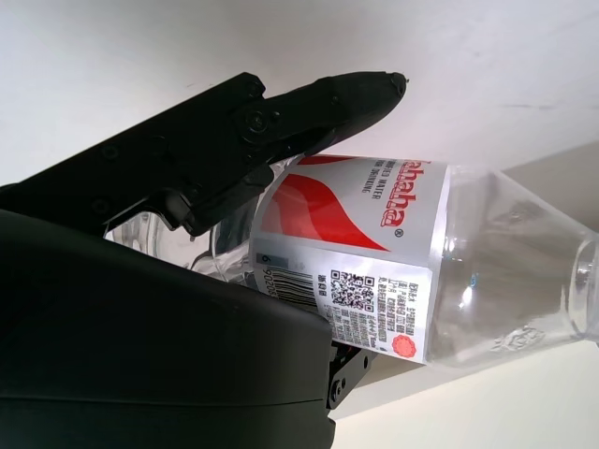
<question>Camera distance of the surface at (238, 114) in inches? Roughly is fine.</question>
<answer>About 3 inches from the camera.</answer>
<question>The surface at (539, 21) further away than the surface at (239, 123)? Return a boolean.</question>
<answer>true</answer>
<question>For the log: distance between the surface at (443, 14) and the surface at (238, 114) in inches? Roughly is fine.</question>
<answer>I'd say 9 inches.</answer>
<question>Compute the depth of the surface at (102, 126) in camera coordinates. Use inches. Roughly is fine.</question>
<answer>Estimated at 9 inches.</answer>
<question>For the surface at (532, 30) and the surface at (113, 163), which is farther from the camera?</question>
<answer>The surface at (532, 30) is the more distant one.</answer>
